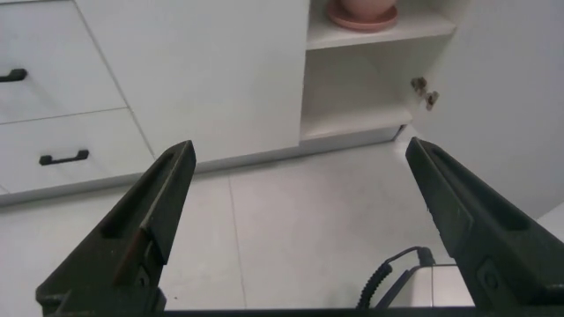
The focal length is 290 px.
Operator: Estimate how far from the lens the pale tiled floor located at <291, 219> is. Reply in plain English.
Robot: The camera's distance to the pale tiled floor located at <291, 219> comes out to 31.7 inches.
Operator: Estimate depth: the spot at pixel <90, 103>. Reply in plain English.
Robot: The distance from the camera to the spot at pixel <90, 103> is 23.0 inches.
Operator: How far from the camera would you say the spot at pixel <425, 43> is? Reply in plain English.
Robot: The spot at pixel <425, 43> appears at a camera distance of 30.7 inches.
